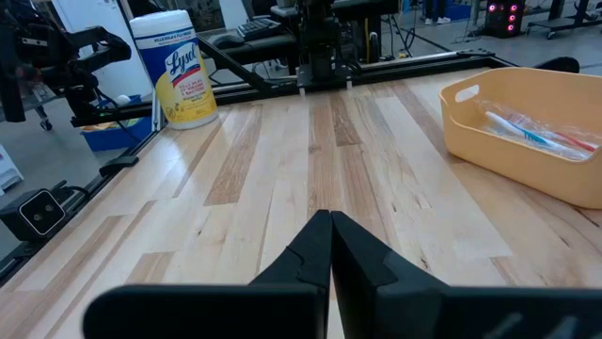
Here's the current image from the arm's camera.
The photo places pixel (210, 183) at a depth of 432 millimeters.
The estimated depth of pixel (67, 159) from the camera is 2863 millimeters.
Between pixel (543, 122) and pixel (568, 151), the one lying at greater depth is pixel (543, 122).
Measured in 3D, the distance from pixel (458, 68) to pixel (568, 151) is 428 millimeters.
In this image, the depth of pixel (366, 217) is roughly 321 millimeters.
